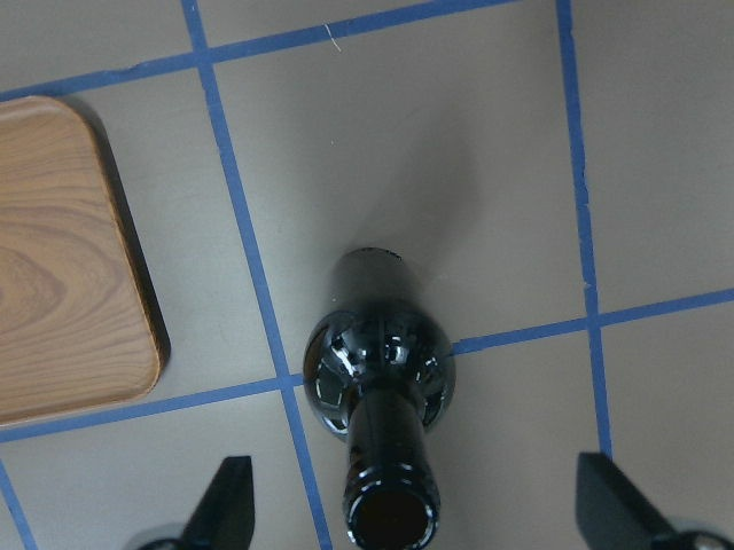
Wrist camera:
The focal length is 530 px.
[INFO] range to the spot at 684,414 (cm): 42.8
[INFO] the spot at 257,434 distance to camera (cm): 42.4
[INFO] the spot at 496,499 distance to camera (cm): 44.3
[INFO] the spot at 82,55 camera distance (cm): 35.2
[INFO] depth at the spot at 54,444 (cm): 42.1
